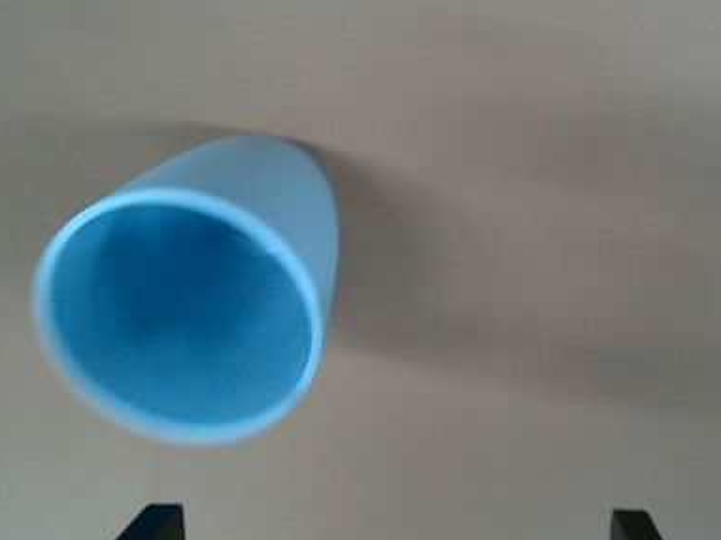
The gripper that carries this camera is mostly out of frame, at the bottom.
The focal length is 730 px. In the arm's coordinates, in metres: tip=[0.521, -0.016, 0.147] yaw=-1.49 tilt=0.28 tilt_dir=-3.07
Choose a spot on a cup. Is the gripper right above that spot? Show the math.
Cup: at (193, 299)
Going straight down, the gripper lands at: (421, 261)
Error right in the image ≈ -0.084 m
Error up in the image ≈ 0.000 m
Image right, in the arm's axes = (cos(yaw), sin(yaw)) = (cos(-1.49), sin(-1.49)) = (0.081, -0.997)
Image up, in the arm's axes = (-sin(yaw), cos(yaw)) = (0.997, 0.081)
Move = error right · image right + error up · image up = -0.084 · (0.081, -0.997) + 0.000 · (0.997, 0.081) = (-0.007, 0.084) m
New position = tip + move = (0.521, -0.016) + (-0.007, 0.084) = (0.514, 0.068) m
Length of the move = √((-0.007)² + 0.084²) = 0.084 m
Lined up (within 0.02 m)? 0.084 ≥ 0.02, so no
